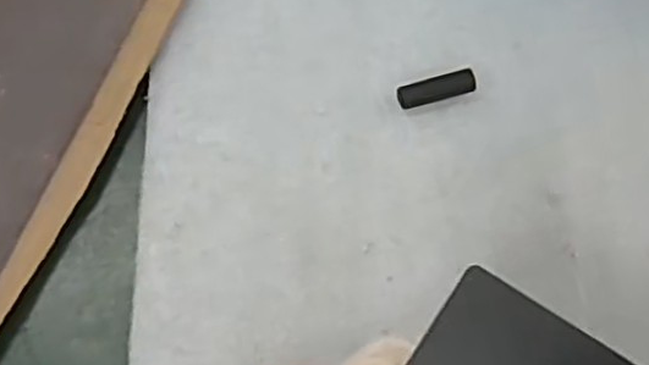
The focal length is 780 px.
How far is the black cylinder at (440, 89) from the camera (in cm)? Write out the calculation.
Edge pixels: (396, 100), (475, 78)
True size ~ 3.3 cm
Apparent size = sqrt((475 - 396)**2 + (100 - 78)**2) = 82 px
Distance from the camera = focal length * true size / apparent size = 780 * 3.3 / 82 = 31.4 cm
